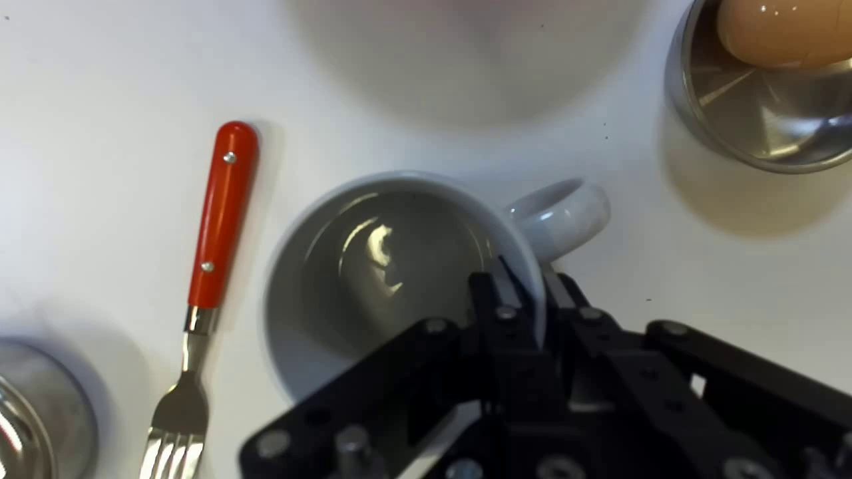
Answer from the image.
If the arm must approach the egg at (779, 34) from the side without crossing over the handle at (235, 148) in the image, should it come from the left or right? Answer: right
If I pad the canvas so the egg at (779, 34) ends up centred, which side needs the extra padding, left or right? Answer: right
With x set to the mug at (383, 250)'s center column, would img[:, :x] contain the handle at (235, 148)'s center? Answer: yes
If this photo were rotated 180 degrees, which would then sit nearer the bottom edge, the handle at (235, 148) or the mug at (383, 250)? Answer: the handle
